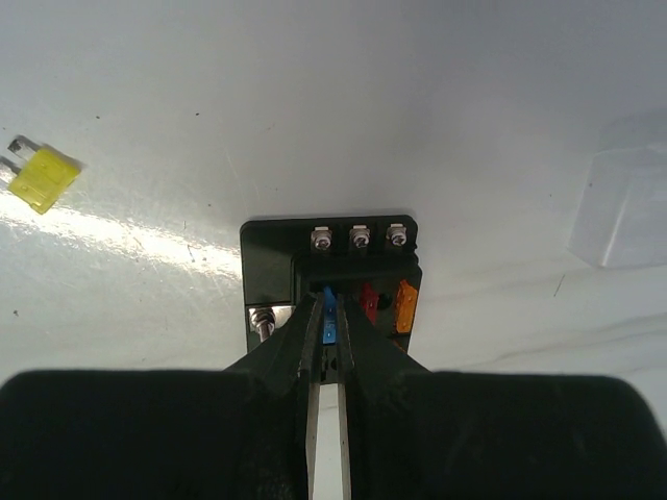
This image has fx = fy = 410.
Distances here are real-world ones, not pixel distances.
Q: Now find how far the point at (551, 181) is from the point at (388, 352).
A: Looks like 12.7 centimeters.
Q: What distance is there between the point at (96, 52) and the point at (19, 306)?
A: roughly 9.8 centimeters
Q: I need to know which is nearer the camera, the point at (96, 52) or the point at (19, 306).
A: Looks like the point at (96, 52).
Q: How far is the point at (617, 122) located from the point at (324, 394)?
A: About 17.9 centimeters apart.
